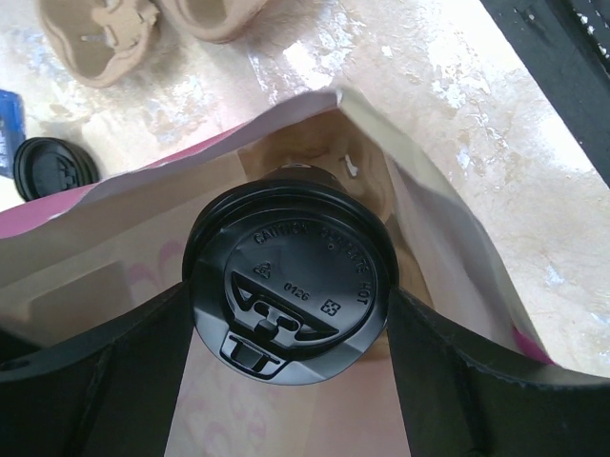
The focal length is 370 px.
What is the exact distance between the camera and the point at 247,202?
137 millimetres

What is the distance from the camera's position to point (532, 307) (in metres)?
0.335

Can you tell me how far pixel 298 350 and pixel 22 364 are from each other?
92 millimetres

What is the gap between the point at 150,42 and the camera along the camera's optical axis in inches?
12.30

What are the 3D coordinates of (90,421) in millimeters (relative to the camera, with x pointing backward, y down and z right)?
(-73, 38, -44)

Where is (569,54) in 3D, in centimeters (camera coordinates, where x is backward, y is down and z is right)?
(-27.1, -13.0, 19.0)

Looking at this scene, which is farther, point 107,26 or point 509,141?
point 107,26

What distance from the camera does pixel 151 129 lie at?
38.1cm

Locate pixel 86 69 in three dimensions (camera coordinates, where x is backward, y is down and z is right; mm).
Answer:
(-337, -149, -207)

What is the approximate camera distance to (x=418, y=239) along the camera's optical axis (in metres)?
0.276

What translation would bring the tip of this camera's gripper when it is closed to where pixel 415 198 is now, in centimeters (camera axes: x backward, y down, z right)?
(-11.7, -4.8, 8.2)

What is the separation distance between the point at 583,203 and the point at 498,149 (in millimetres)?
81

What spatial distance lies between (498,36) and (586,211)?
15.7 centimetres

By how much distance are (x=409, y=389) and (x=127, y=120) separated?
0.388 meters

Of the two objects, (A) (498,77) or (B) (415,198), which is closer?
(B) (415,198)

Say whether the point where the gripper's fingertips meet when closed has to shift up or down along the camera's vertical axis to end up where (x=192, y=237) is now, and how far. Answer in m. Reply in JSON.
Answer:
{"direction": "up", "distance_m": 0.022}

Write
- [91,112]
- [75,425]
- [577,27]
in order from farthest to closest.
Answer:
1. [91,112]
2. [577,27]
3. [75,425]

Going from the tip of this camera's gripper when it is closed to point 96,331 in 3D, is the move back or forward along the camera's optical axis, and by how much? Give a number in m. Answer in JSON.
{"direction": "back", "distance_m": 0.056}

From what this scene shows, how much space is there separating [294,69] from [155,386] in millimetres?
290

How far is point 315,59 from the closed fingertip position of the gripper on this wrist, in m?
0.242

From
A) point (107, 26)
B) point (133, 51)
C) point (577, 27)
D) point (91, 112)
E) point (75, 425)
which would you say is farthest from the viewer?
point (91, 112)

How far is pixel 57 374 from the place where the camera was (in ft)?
0.212

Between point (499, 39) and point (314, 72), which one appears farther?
point (314, 72)

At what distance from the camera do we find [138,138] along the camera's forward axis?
0.388 m

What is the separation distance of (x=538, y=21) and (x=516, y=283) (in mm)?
211

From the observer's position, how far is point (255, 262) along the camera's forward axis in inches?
5.49

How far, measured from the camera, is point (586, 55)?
268 mm
